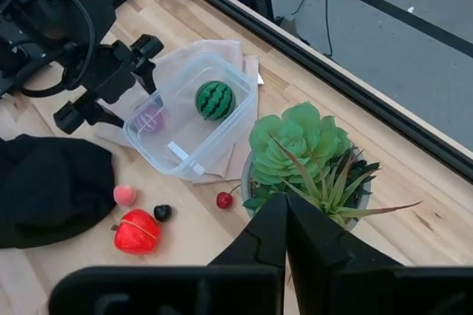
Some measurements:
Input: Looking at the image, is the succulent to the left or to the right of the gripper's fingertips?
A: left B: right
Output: B
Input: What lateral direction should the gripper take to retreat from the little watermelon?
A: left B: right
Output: B
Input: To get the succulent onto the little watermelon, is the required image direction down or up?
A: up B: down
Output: A
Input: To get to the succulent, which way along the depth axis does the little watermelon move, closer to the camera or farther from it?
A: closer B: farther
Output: A
